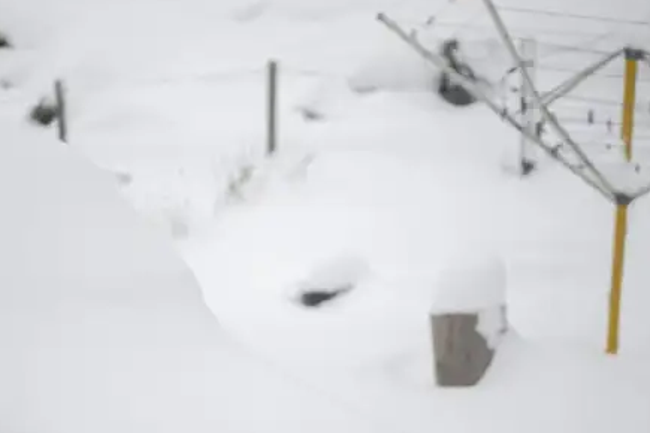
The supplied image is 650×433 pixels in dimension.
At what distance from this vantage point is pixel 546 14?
14.8 m

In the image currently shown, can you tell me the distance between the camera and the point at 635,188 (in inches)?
303

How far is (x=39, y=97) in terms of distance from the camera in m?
14.1

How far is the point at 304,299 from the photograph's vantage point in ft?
28.2

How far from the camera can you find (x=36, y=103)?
13884mm

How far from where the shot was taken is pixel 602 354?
22.6 feet

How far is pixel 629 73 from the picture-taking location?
873cm

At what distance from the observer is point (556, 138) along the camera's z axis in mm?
11933
